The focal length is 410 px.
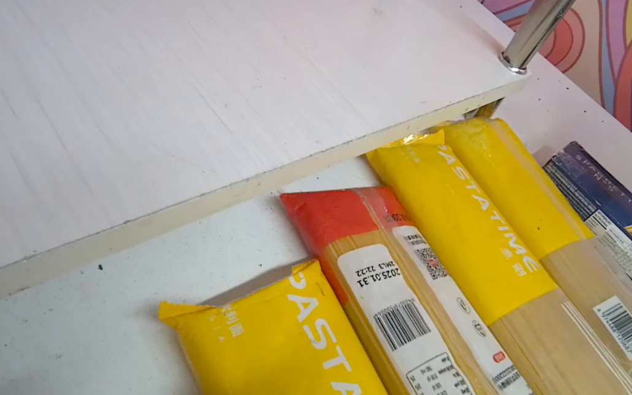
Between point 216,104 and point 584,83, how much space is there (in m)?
0.67

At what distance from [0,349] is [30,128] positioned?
8.8 centimetres

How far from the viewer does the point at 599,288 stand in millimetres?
282

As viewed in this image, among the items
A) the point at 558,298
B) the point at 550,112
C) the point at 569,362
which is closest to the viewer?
the point at 569,362

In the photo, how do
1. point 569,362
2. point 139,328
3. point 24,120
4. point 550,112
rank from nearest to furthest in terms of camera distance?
point 24,120, point 139,328, point 569,362, point 550,112

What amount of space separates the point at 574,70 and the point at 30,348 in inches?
30.42

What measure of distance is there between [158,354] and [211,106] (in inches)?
4.60

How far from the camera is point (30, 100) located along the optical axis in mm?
185

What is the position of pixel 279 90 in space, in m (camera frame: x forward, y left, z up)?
(0.245, 0.020, 0.057)

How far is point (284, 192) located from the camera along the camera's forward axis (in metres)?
0.29

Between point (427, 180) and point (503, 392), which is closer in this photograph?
point (503, 392)

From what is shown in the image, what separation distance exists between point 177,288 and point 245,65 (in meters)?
0.12

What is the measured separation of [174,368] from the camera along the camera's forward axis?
0.637 ft

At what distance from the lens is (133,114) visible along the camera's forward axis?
0.651 ft

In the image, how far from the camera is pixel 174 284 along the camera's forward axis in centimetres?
22.2

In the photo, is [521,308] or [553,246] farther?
[553,246]

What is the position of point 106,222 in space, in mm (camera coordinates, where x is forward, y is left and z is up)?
(159, 77, -9)

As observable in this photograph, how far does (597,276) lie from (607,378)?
0.270ft

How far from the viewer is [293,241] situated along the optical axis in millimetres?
263

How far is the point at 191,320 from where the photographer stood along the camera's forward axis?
18.9 centimetres

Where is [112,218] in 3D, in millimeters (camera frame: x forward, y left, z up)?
(161, 76, -8)

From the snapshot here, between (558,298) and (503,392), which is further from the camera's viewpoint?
(558,298)

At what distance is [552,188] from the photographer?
34.6cm
